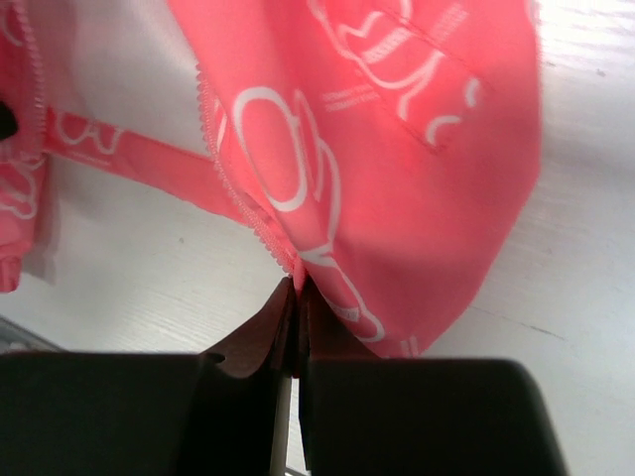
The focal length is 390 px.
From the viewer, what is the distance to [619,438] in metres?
0.155

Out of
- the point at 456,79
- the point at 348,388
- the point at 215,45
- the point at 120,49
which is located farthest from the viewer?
the point at 120,49

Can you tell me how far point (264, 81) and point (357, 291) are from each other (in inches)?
2.75

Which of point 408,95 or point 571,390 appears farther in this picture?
point 571,390

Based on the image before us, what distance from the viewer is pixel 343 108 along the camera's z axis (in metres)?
0.125

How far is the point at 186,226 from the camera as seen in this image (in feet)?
0.648

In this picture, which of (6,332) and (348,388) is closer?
(348,388)

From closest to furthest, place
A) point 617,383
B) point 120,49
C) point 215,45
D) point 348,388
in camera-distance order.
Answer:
point 348,388, point 215,45, point 617,383, point 120,49

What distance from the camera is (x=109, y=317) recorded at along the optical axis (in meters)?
0.255

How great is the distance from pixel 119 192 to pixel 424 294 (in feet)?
0.541

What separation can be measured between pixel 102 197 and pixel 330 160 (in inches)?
5.93

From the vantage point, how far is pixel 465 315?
0.522 feet

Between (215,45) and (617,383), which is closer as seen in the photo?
(215,45)

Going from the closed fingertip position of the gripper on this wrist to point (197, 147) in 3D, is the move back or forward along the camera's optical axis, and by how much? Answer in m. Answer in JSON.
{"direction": "forward", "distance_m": 0.026}

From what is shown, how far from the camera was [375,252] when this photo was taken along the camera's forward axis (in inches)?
5.26

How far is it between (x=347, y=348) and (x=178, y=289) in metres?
0.162

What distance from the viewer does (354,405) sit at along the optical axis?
3.1cm

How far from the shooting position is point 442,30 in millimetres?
113

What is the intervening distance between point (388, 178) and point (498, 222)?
42 millimetres

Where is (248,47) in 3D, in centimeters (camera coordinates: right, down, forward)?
(-1.8, -5.0, 9.8)

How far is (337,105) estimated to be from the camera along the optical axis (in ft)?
0.409

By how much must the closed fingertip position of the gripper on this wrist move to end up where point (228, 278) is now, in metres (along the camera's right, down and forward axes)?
(-0.040, 0.001, 0.051)

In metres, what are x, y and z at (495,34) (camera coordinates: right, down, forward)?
(0.051, -0.060, 0.111)

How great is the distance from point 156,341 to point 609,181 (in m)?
0.245

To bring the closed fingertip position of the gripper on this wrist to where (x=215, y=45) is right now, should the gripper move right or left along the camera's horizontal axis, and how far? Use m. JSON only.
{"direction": "left", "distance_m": 0.019}

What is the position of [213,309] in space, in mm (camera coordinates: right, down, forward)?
(-57, 36, 214)

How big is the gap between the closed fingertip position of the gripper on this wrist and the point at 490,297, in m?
0.075
